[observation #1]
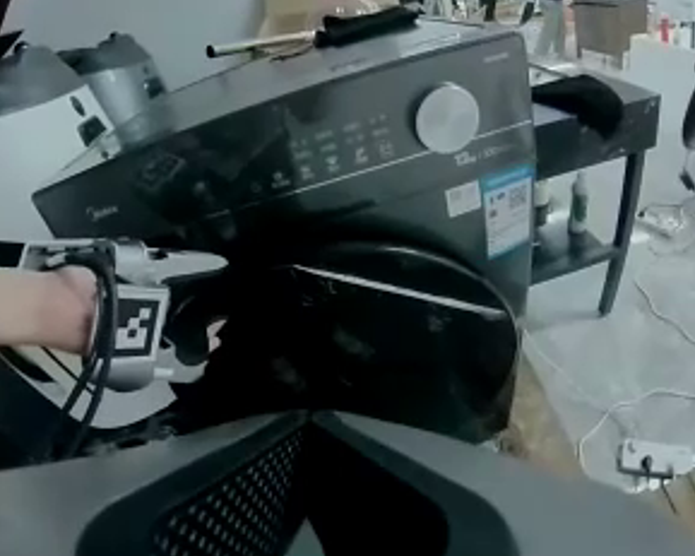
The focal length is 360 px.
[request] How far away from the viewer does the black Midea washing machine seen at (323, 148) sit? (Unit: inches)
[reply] About 12.9 inches from the camera.
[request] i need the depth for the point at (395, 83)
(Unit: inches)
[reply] The point at (395, 83) sits about 11.7 inches away.
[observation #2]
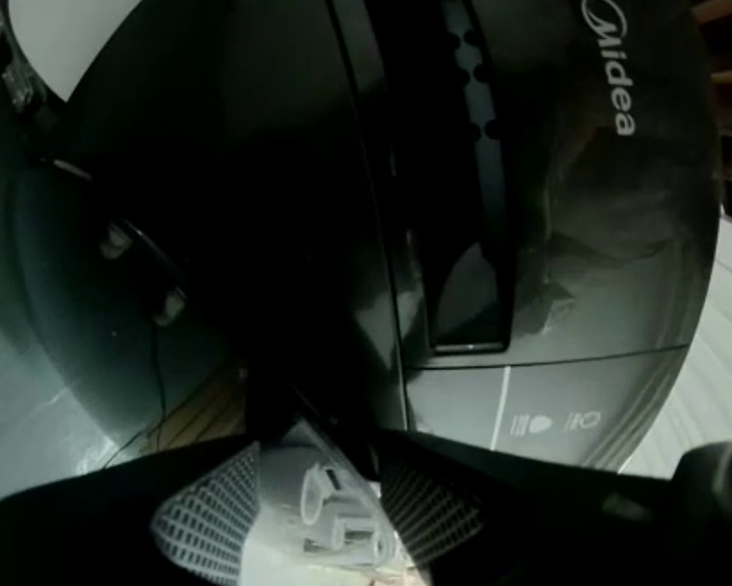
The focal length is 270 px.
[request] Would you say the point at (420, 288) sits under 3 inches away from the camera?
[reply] No
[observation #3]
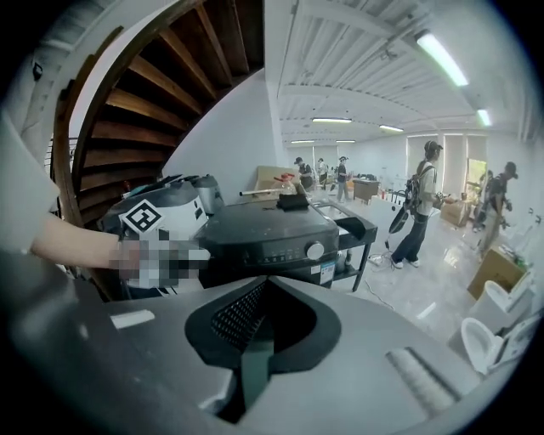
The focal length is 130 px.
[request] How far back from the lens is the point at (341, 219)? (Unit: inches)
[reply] Depth: 41.9 inches.
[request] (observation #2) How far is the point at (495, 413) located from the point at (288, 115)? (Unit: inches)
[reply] 5.4 inches
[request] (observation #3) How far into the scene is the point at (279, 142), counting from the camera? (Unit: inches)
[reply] The point at (279, 142) sits about 76.4 inches away.
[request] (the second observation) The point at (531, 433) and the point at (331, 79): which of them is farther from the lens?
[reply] the point at (531, 433)
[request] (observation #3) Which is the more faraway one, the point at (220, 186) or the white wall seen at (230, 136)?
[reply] It's the point at (220, 186).
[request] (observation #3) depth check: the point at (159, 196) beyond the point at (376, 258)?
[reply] No
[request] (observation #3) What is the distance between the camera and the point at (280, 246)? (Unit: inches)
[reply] Roughly 16.4 inches.
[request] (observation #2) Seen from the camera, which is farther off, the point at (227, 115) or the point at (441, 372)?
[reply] It would be the point at (441, 372).
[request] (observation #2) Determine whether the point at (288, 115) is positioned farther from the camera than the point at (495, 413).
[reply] No
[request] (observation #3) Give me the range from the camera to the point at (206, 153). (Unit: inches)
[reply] Depth: 60.0 inches.
